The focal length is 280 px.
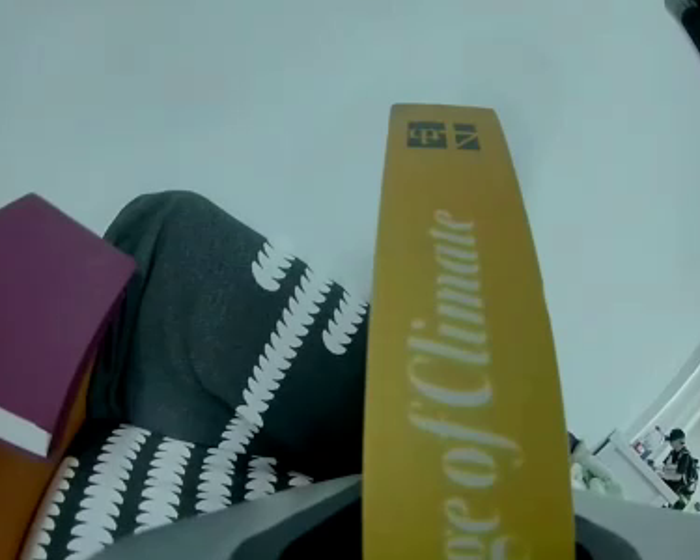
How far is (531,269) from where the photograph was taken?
0.229ft

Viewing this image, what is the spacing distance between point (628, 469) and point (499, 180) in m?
1.734

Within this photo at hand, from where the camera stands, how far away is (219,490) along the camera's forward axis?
1.032 feet

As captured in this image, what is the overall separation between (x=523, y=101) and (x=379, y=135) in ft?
0.851

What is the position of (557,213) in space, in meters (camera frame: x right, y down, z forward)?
(0.402, -0.154, 0.470)

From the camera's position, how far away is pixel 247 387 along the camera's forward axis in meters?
0.376

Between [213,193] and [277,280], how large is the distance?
0.501 feet

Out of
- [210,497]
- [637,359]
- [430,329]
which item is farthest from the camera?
[637,359]

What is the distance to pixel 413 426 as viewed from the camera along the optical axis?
56 mm

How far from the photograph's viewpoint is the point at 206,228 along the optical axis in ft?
1.198

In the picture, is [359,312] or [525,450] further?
[359,312]

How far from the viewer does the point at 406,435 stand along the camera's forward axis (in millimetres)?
55

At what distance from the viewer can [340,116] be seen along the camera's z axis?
0.387m

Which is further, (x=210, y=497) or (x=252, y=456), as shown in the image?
(x=252, y=456)

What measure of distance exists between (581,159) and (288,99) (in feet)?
1.754

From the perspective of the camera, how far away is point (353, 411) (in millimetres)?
423

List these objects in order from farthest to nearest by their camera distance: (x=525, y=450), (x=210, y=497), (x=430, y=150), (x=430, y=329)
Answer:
1. (x=210, y=497)
2. (x=430, y=150)
3. (x=430, y=329)
4. (x=525, y=450)

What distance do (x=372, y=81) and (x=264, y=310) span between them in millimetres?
345

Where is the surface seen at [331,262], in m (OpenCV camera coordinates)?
(-0.029, -0.027, 0.450)

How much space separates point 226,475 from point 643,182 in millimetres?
1053

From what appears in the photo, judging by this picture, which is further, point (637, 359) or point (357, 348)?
point (637, 359)

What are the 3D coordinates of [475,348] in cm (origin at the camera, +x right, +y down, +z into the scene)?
(3.0, 1.6, 6.2)

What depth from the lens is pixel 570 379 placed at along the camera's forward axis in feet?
2.163
